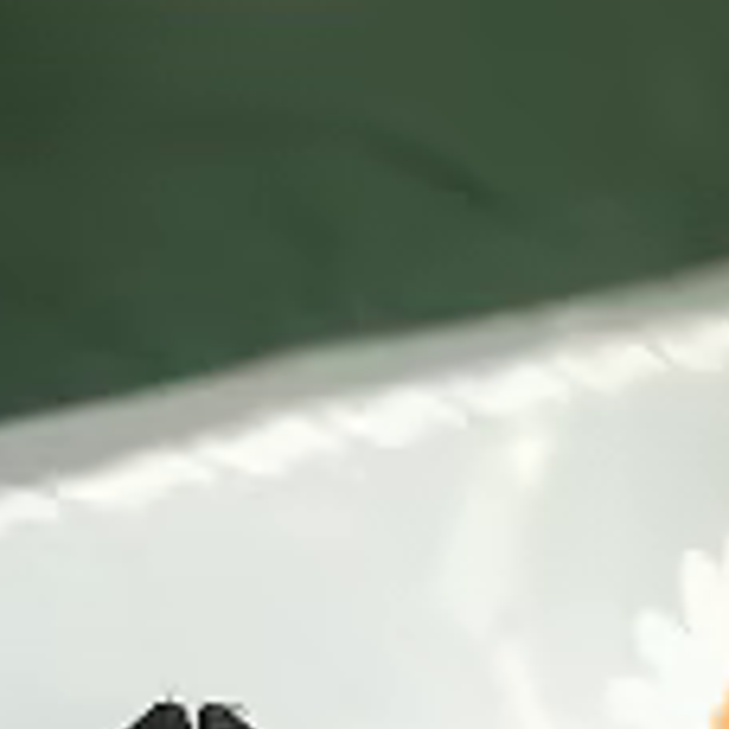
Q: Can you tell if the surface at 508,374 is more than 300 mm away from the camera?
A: yes
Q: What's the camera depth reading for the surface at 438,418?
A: Depth: 358 mm.
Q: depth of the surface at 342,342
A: Depth: 340 mm.
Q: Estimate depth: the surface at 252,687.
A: I'd say 326 mm.
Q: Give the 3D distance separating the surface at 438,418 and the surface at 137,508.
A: roughly 82 mm
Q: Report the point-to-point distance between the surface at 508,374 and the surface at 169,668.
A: Roughly 112 mm in a straight line.
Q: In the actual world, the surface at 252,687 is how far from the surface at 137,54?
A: Around 133 mm, point to point.
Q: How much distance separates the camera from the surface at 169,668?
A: Looks like 313 mm.
